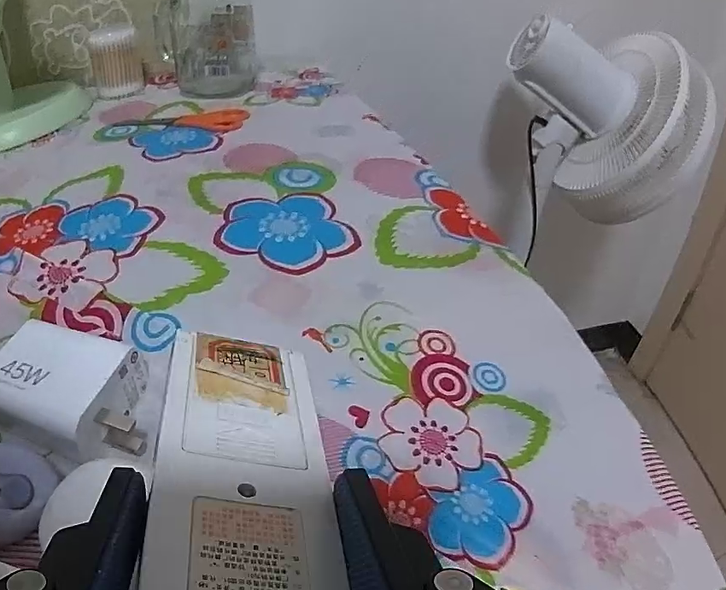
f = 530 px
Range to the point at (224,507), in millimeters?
104 millimeters
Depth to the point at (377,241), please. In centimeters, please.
29.6 centimeters
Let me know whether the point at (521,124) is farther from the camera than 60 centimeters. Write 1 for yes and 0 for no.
1
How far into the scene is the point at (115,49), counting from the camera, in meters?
0.469 meters
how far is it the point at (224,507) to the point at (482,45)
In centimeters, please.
74.7 centimeters
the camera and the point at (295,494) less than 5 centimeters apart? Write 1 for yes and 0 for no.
0
